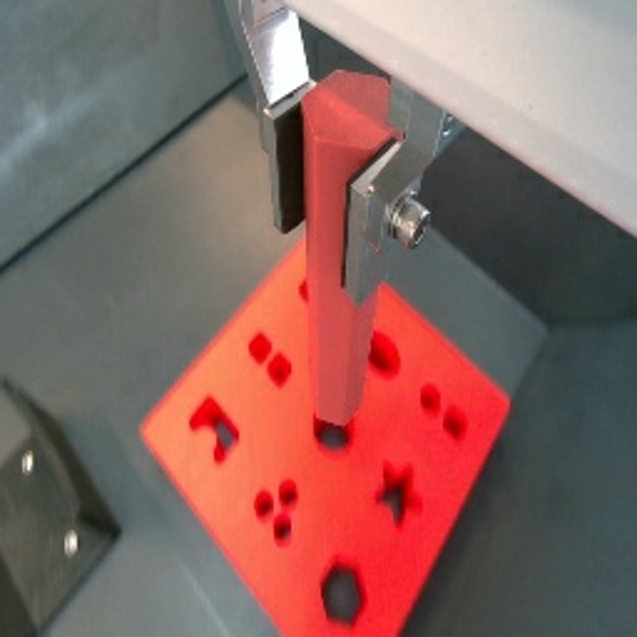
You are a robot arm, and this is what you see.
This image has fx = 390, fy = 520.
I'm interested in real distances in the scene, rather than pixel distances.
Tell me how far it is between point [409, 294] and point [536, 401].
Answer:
15.0cm.
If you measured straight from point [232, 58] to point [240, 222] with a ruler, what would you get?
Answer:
22.4cm.
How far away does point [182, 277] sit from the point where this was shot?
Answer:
44.9cm.
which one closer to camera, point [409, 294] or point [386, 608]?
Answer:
Point [386, 608].
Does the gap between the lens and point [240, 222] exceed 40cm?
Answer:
Yes.
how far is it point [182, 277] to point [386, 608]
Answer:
32.8cm.
